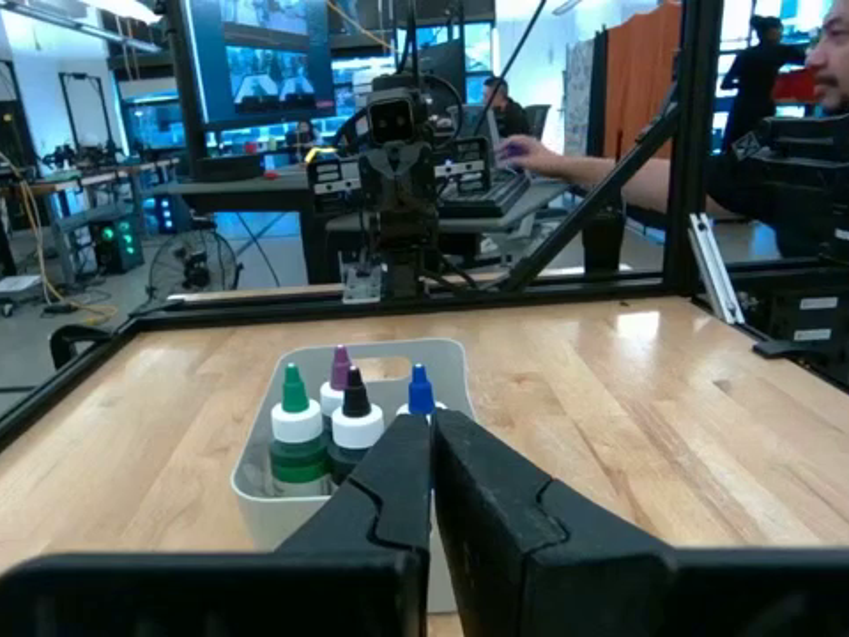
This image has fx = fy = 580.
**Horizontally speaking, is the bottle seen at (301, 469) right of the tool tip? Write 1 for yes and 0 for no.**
0

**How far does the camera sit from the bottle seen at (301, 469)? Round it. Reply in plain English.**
The bottle seen at (301, 469) is at a depth of 31cm.

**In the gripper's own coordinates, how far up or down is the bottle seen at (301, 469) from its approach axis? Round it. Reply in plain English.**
The gripper's vertical error to the bottle seen at (301, 469), expressed in its own frame, is 12cm down.

